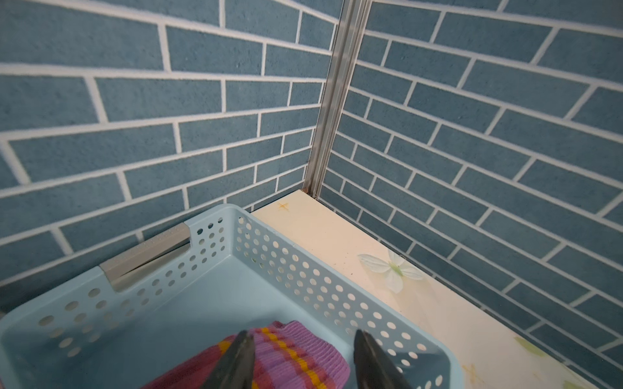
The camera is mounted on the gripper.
Looking at the point at [160, 80] and the point at [133, 238], what sits nearer the lens is the point at [160, 80].
Looking through the camera, the point at [522, 134] is about 29.3 centimeters away.
Relative to the camera, the point at [535, 82] sits at a depth of 27.1 centimeters.
The estimated depth of the point at [67, 363] from the camera is 18.8 centimeters.
The z-distance from the camera to the point at [370, 104] is 41.0 centimeters.
